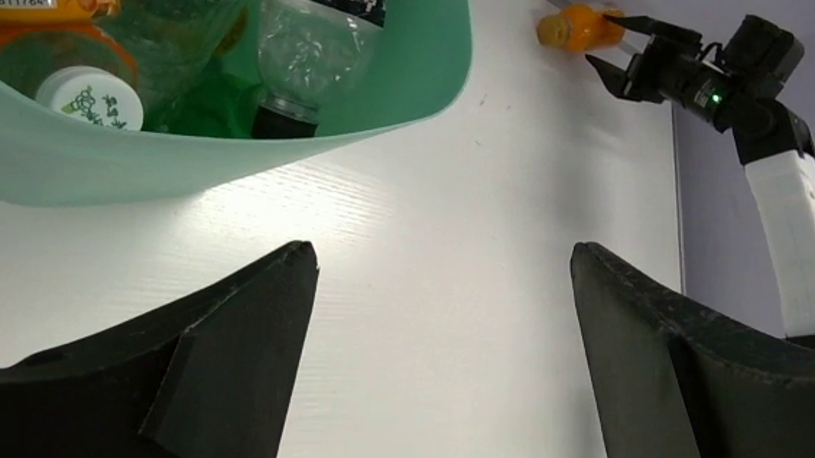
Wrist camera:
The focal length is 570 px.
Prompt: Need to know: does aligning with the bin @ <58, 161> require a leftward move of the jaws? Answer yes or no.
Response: Yes.

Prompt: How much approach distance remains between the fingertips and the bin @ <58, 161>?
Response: The bin @ <58, 161>: 5.8 centimeters.

